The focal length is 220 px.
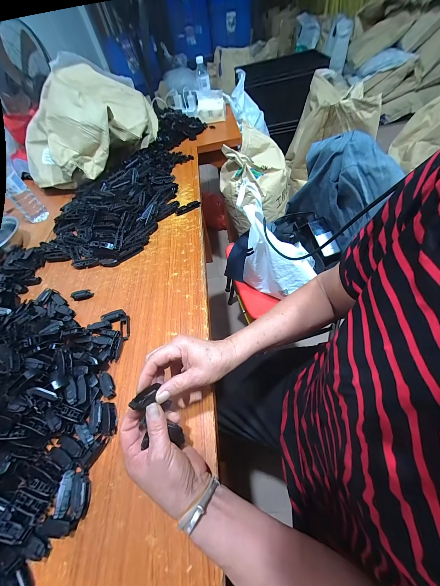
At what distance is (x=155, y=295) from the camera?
1.637 feet

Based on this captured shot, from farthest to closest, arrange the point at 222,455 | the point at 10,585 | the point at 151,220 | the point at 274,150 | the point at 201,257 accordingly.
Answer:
1. the point at 274,150
2. the point at 222,455
3. the point at 151,220
4. the point at 201,257
5. the point at 10,585

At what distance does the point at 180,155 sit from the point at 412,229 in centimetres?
87.8

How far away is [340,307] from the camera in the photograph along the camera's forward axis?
345 millimetres

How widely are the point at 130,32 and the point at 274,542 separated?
231.7 centimetres

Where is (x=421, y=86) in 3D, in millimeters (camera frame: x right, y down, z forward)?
(1583, -1622, 1714)

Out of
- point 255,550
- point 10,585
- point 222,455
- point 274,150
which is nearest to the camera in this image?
point 255,550

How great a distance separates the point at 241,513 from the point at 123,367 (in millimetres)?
284

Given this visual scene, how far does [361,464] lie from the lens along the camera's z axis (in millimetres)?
214

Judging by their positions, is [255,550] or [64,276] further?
[64,276]

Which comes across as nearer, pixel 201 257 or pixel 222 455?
pixel 201 257

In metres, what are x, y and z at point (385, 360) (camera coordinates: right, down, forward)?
(0.161, 0.066, 0.212)

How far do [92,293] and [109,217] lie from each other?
26.0 centimetres

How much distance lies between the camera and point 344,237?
633mm

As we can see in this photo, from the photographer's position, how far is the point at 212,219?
141.0 cm

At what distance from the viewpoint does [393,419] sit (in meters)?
0.20

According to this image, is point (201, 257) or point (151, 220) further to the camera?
point (151, 220)

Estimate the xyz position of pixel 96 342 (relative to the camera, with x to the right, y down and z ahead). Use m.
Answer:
(-0.243, 0.097, 0.430)

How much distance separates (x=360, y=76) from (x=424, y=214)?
7.562 ft

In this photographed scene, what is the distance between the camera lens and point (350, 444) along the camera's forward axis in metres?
0.23

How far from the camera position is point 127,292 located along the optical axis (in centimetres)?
51.5

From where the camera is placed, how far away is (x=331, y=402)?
10.78 inches

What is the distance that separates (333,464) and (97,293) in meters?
0.55
